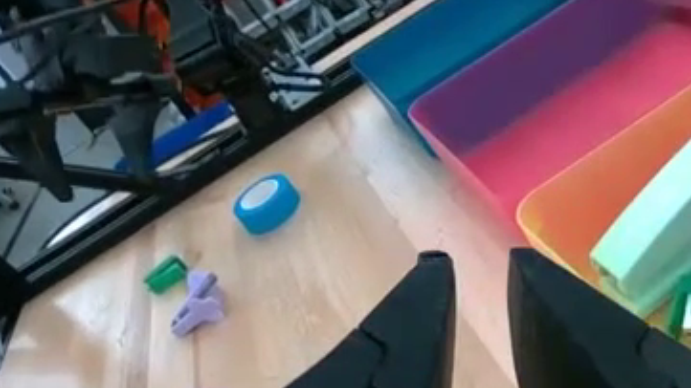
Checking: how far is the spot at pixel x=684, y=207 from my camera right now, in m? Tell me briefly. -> The spot at pixel x=684, y=207 has a depth from the camera of 0.278 m.
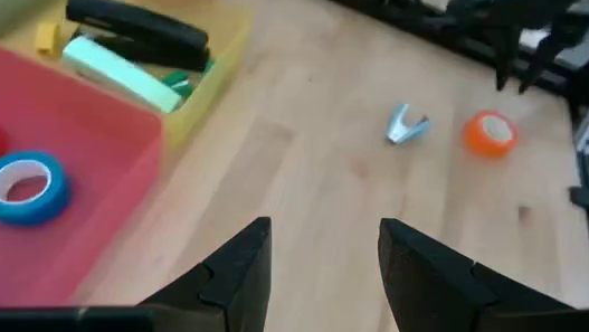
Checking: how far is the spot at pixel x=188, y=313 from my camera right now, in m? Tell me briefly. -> The spot at pixel x=188, y=313 has a depth from the camera of 0.044 m.
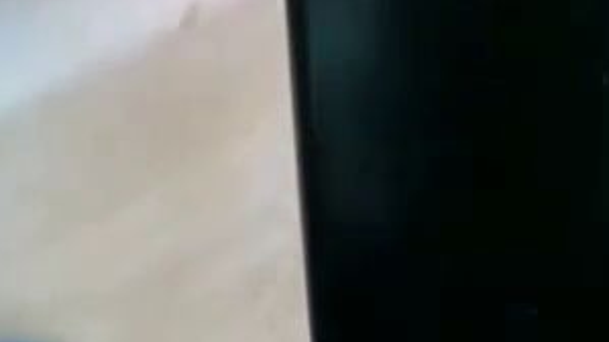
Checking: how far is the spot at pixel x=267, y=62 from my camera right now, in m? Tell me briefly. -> The spot at pixel x=267, y=62 has a depth from the camera of 0.276 m.
